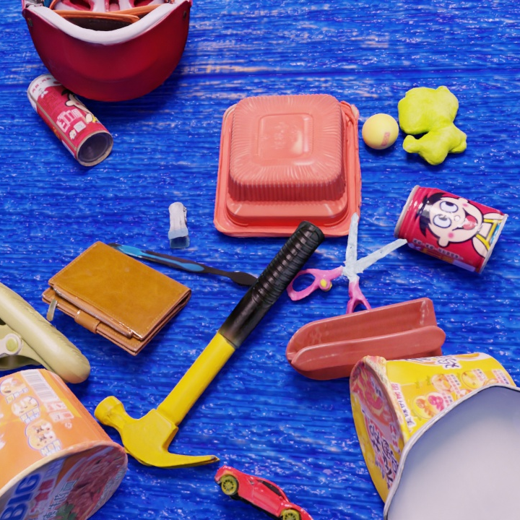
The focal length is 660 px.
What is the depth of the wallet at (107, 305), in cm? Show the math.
Opposite edges: (55, 274), (161, 329)
Actual span parallel to the image plane ≈ 13.0 cm
Span in the image = √((161 − 55)² + (329 − 274)²) = 119 px
Depth = focal length × actual span / span in the image = 660 × 13.0 / 119 = 72.1 cm
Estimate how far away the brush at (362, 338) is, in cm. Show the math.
Opposite edges: (287, 359), (437, 325)
Actual span parallel to the image plane ≈ 14.8 cm
Span in the image = √((437 − 287)² + (359 − 325)²) = 154 px
Depth = focal length × actual span / span in the image = 660 × 14.8 / 154 = 63.4 cm
